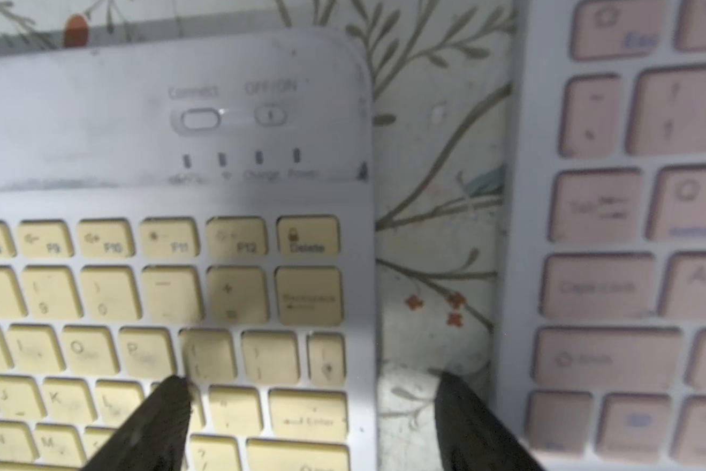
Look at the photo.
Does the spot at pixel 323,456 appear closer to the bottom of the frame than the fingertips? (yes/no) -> Yes
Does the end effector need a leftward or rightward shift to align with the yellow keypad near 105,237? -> left
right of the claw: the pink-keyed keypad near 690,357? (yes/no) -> Yes
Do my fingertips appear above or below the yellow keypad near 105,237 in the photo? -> Below
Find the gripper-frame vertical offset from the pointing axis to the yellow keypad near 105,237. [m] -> 0.039 up
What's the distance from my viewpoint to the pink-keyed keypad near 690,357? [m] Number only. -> 0.077
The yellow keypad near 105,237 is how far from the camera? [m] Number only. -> 0.089
